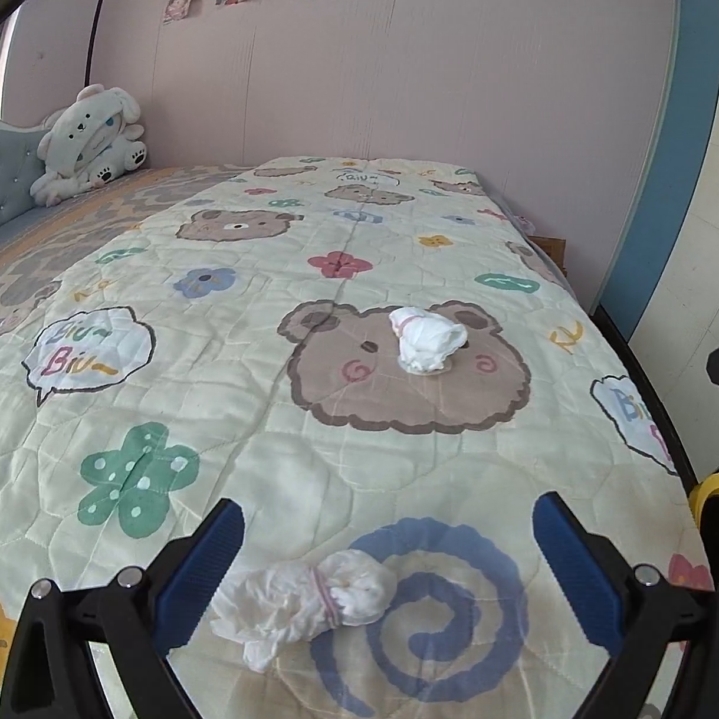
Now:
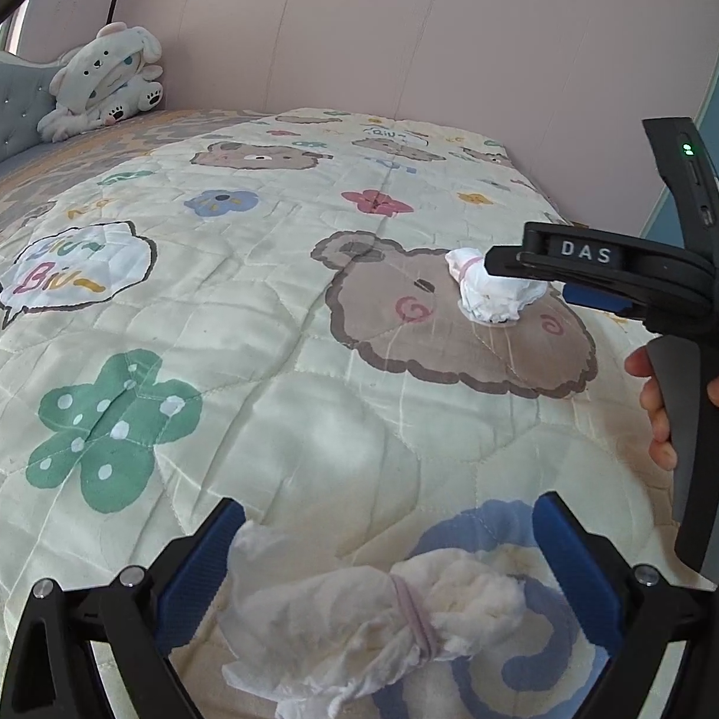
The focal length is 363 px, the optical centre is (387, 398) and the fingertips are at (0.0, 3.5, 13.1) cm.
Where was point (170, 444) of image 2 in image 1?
[179, 490]
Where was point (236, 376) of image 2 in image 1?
[222, 439]
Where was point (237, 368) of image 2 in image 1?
[223, 433]
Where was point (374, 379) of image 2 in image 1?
[323, 432]
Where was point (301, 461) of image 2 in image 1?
[268, 497]
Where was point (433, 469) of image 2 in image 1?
[362, 497]
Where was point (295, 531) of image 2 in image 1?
[264, 544]
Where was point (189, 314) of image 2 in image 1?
[185, 392]
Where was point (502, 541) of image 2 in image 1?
[414, 548]
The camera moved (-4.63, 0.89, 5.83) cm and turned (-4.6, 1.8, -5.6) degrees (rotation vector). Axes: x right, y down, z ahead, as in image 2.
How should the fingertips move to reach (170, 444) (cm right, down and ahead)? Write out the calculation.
Same point in image 1: (179, 490)
Lens distortion: too large to triangulate
Estimated depth ≈ 13.2 cm
Right of the camera ≈ -9.1 cm
Down from the camera ≈ 1.9 cm
Offset = (right, down, depth) − fingertips = (-9.1, 1.9, 13.2) − (0.0, 3.5, 13.1) = (-9.1, -1.6, 0.1) cm
If I closed now, would that point be between the fingertips? no
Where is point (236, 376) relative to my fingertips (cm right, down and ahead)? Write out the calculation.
Same point in image 1: (222, 439)
Lens distortion: too large to triangulate
Estimated depth ≈ 16.6 cm
Right of the camera ≈ -7.4 cm
Down from the camera ≈ -1.1 cm
Offset = (right, down, depth) − fingertips = (-7.4, -1.1, 16.6) − (0.0, 3.5, 13.1) = (-7.4, -4.6, 3.5) cm
If I closed now, would that point be between the fingertips? no
